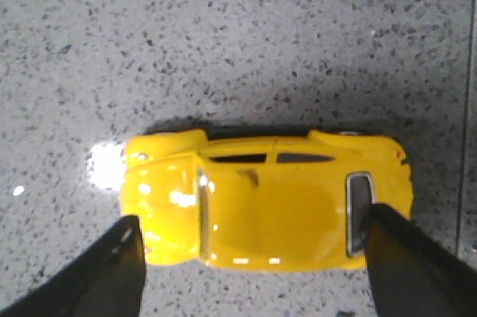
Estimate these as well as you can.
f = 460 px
the yellow beetle at (269, 203)_width: 44 millimetres
the yellow beetle at (269, 203) tip-to-tip length: 100 millimetres
